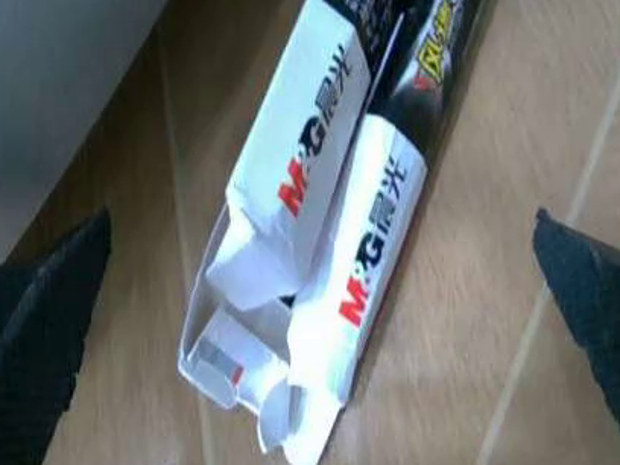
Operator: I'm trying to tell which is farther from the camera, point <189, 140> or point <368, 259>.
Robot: Point <189, 140> is more distant.
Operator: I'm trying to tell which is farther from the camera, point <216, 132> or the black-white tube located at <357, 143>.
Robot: Point <216, 132> is more distant.
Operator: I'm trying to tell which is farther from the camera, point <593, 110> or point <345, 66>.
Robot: Point <593, 110> is more distant.
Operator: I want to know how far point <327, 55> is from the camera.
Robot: Its depth is about 10.6 cm.
